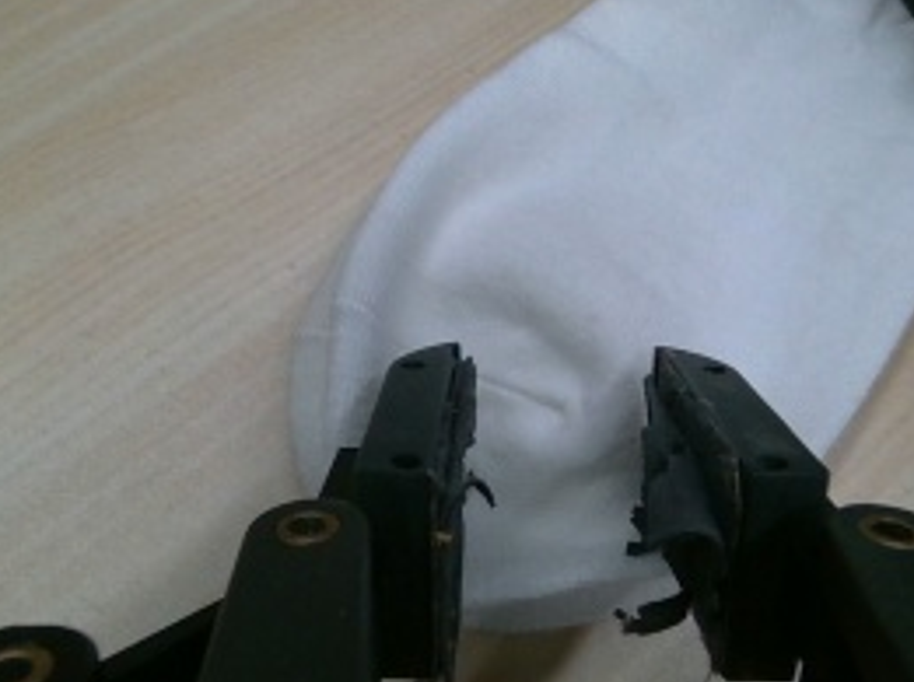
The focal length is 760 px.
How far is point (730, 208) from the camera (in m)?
0.128
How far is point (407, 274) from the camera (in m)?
0.106
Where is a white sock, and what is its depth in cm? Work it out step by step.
Location: (702, 187)
Edges: (485, 86), (867, 388)
Apparent size = sqrt((867 - 485)^2 + (388 - 86)^2) = 487 px
Physical size: about 7.8 cm
Depth = focal length * physical size / apparent size = 760 * 7.8 / 487 = 12.2 cm
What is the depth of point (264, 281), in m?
0.124
